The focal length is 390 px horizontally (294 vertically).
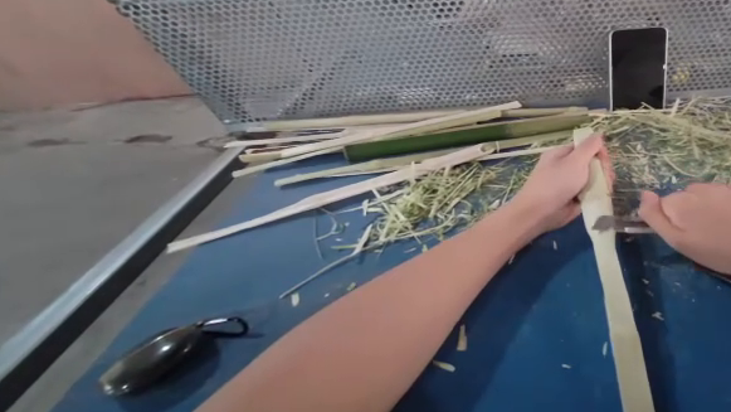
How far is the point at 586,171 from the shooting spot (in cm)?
33.1

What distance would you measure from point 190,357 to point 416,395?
0.579 feet

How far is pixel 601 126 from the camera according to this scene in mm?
458

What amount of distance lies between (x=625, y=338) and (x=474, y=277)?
0.401ft

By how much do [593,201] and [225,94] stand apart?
1.988ft

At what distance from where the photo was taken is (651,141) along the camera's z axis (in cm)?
41.2

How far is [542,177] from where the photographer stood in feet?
1.086

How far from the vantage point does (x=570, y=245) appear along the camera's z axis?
34.1 centimetres

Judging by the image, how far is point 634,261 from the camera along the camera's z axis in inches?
12.07

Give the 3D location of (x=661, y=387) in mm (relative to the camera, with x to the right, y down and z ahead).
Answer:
(186, 163, 235)

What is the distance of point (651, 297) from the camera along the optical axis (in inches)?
10.87

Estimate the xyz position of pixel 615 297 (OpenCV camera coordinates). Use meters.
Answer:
(0.175, 0.095, 0.261)

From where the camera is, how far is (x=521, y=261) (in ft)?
1.158

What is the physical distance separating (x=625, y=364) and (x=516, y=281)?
0.118 metres

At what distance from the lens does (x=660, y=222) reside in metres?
0.264

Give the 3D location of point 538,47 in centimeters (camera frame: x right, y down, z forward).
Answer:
(29.1, -37.8, 61.3)

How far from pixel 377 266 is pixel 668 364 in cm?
26.3
